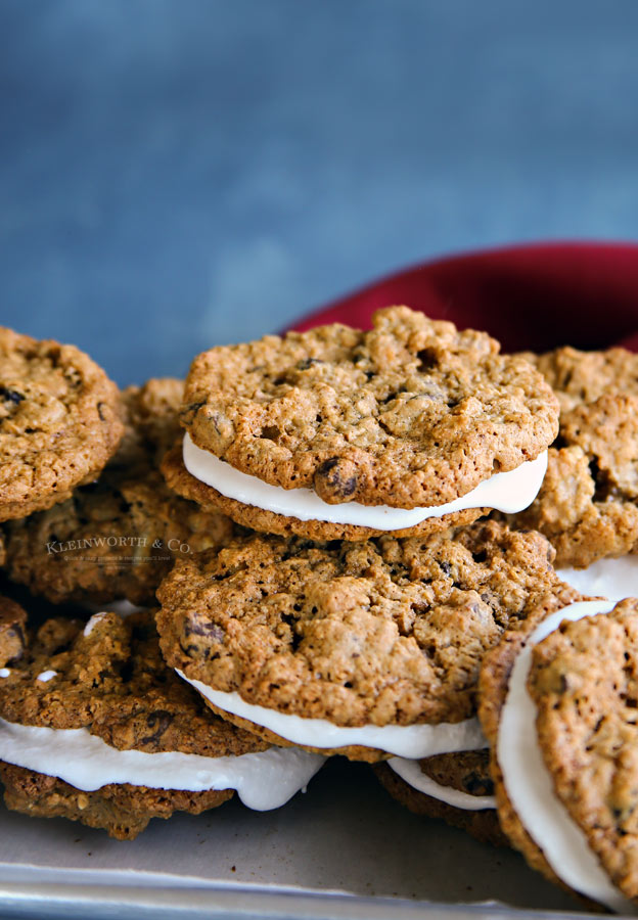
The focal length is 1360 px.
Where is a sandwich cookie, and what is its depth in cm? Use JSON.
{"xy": [354, 635], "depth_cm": 23.8}
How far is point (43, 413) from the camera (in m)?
0.269
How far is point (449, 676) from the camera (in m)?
0.236
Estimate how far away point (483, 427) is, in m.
0.247
